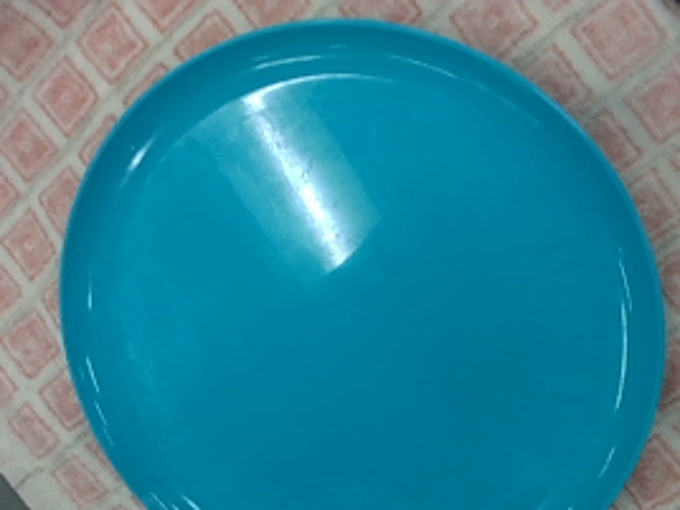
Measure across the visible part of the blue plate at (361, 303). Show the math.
Real size ≈ 17.5 cm
Edge pixels: (64, 315), (660, 315)
Size in pixels = 660 − 64 = 596 px
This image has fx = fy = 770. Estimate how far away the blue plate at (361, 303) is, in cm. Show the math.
Distance from the camera = focal length × real size ÷ size in pixels = 770 × 17.5 ÷ 596 = 22.6 cm
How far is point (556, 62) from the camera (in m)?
0.206
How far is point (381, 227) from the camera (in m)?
0.221
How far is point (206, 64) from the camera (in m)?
0.212
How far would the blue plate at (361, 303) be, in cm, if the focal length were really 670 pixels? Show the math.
Distance from the camera = focal length × real size ÷ size in pixels = 670 × 17.5 ÷ 596 = 19.7 cm
